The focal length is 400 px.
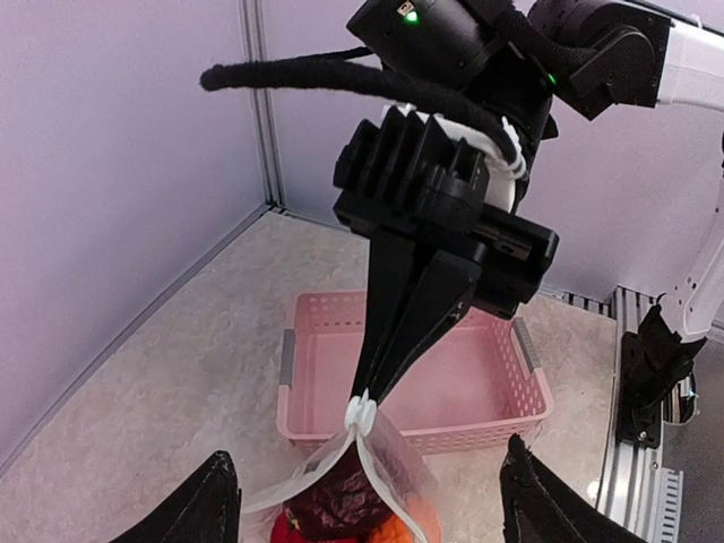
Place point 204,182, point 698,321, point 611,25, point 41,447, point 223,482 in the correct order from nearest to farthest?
1. point 223,482
2. point 611,25
3. point 698,321
4. point 41,447
5. point 204,182

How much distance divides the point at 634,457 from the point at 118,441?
67.9cm

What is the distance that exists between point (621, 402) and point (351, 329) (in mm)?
403

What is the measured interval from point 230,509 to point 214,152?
70.5cm

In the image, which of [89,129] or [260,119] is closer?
[89,129]

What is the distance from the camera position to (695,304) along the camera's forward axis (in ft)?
1.07

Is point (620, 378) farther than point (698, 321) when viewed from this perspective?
Yes

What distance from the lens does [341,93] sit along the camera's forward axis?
665 millimetres

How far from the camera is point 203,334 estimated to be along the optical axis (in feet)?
1.89

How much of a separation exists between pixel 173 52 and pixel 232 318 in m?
0.44

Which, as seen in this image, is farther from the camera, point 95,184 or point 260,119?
point 260,119

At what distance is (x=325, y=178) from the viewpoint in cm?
79.8

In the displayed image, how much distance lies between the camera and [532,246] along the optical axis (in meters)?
0.16

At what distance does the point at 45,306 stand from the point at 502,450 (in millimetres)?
649

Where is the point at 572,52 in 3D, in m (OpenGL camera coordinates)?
(0.106, 0.111, -0.161)

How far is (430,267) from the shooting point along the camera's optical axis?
0.16 m

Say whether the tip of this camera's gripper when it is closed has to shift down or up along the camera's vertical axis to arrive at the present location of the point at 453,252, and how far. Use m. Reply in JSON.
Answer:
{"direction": "up", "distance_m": 0.059}

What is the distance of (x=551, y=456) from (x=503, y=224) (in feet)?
1.30

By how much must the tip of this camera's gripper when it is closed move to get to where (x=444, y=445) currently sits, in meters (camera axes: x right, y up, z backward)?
(0.088, -0.140, -0.315)

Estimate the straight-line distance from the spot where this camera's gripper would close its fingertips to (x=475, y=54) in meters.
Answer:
0.18

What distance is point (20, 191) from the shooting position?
0.37 meters

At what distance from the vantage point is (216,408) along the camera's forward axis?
1.578 feet

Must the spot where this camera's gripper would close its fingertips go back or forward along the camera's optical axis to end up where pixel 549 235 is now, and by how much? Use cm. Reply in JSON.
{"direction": "forward", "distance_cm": 5.8}

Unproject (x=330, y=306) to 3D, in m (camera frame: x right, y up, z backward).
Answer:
(-0.044, -0.045, -0.538)

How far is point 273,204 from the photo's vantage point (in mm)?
880

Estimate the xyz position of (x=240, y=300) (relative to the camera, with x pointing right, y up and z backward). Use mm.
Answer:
(-200, -45, -632)

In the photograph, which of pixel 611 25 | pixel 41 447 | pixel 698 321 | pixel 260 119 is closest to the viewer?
pixel 611 25
